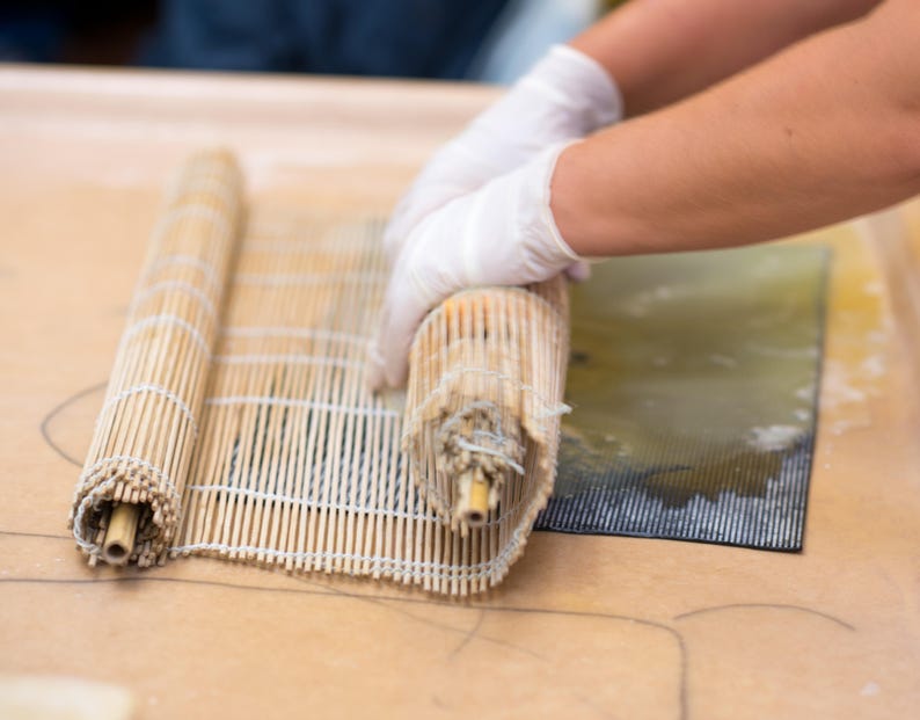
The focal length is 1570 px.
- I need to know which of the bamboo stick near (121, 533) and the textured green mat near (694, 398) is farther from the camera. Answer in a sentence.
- That's the textured green mat.
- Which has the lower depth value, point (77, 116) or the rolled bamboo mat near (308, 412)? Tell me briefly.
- The rolled bamboo mat near (308, 412), it seems.
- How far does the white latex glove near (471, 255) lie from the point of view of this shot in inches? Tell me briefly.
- 30 inches from the camera.
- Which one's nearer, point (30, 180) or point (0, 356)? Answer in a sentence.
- I'd say point (0, 356).
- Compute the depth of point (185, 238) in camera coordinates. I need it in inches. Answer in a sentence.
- That's 34 inches.
